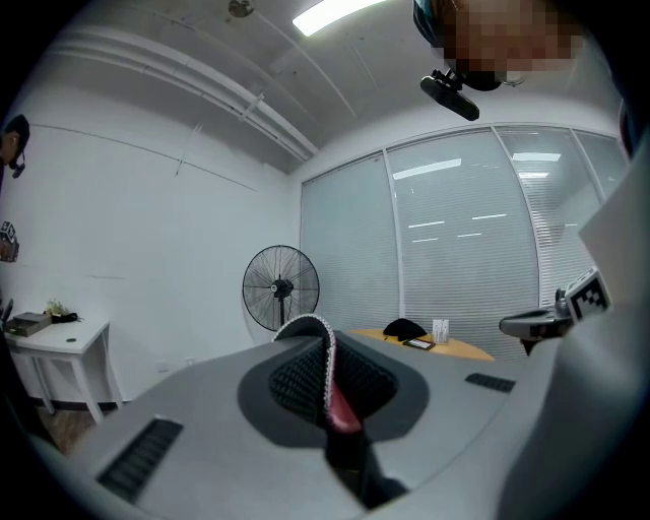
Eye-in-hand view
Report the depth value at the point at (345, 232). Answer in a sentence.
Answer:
Relative to the camera, the point at (345, 232) sits at a depth of 1.40 m.
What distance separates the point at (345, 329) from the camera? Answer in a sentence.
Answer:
Looking through the camera, the point at (345, 329) is about 1.30 m away.
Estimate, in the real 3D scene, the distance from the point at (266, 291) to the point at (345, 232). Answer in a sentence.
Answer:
The vector from the point at (266, 291) to the point at (345, 232) has a length of 0.90 m.
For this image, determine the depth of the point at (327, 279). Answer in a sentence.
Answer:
The point at (327, 279) has a depth from the camera of 1.47 m.
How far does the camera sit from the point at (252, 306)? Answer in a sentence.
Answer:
The camera's distance to the point at (252, 306) comes out to 1.23 m.
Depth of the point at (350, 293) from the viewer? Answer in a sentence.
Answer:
In this image, the depth of the point at (350, 293) is roughly 1.32 m.
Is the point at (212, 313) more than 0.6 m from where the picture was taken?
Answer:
yes
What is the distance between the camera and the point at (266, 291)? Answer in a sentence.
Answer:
Looking through the camera, the point at (266, 291) is about 1.30 m away.
